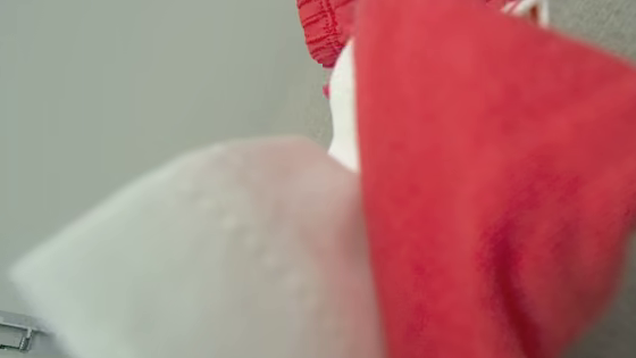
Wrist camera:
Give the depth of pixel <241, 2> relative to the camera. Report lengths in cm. 66.7 cm.
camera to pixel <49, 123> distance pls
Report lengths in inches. 27.3 in.
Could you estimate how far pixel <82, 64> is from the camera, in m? 0.668 m.
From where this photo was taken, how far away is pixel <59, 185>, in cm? 73.6 cm.
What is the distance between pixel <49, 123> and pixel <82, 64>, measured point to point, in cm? 8.0 cm.
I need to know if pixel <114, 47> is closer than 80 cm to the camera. Yes.
